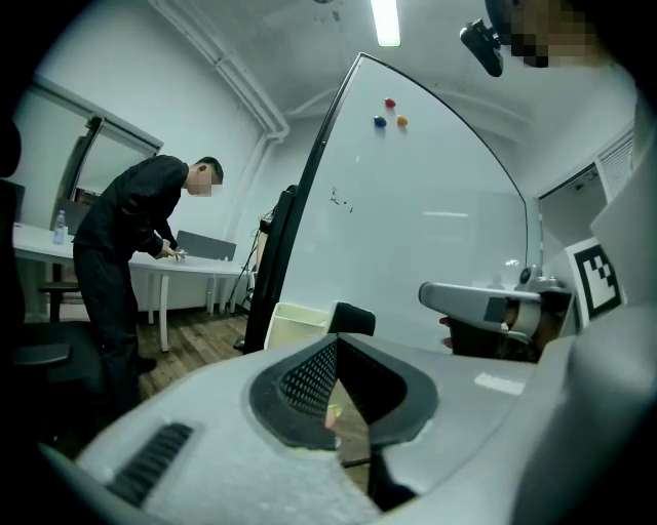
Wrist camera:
Question: What's the distance to the cream box at (293, 323) from the camera position?
[A] 40.1 cm
[B] 18.9 cm
Answer: B

Question: What's the distance to pixel (413, 323) from the camera position?
[A] 41.3 cm
[B] 29.1 cm
Answer: B

Question: What's the distance to the eraser at (353, 320) from the camera position?
[A] 35.9 cm
[B] 17.4 cm
Answer: B

